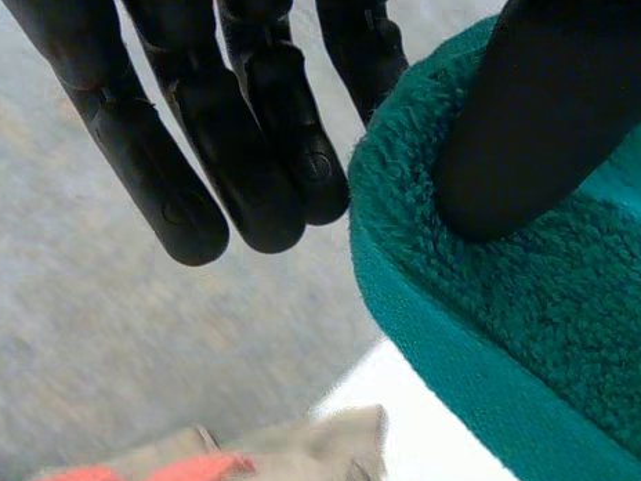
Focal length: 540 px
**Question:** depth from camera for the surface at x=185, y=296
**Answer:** 57.3 centimetres

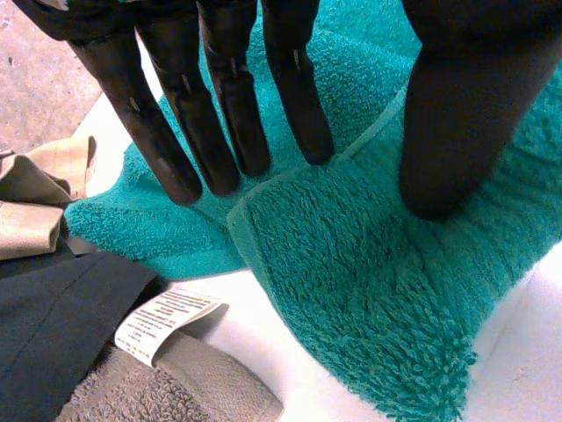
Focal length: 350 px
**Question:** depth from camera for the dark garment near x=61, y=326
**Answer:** 16.5 centimetres

